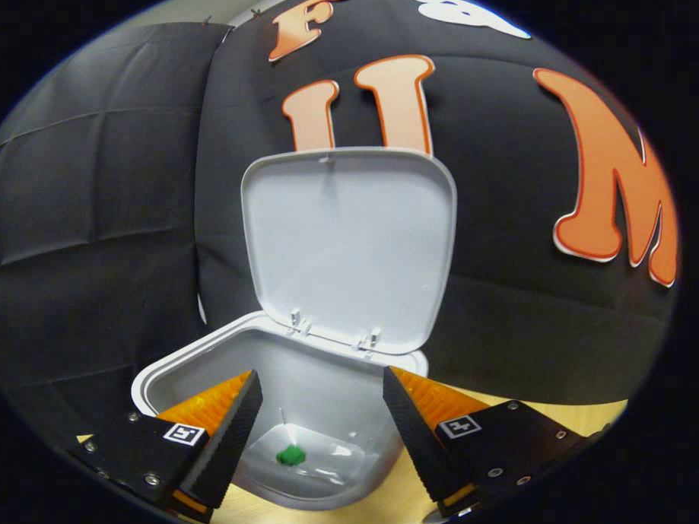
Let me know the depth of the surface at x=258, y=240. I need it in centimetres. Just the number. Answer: 23.0
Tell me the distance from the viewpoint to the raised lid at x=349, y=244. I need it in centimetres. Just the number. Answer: 19.9
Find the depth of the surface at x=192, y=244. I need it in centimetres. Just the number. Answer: 57.4
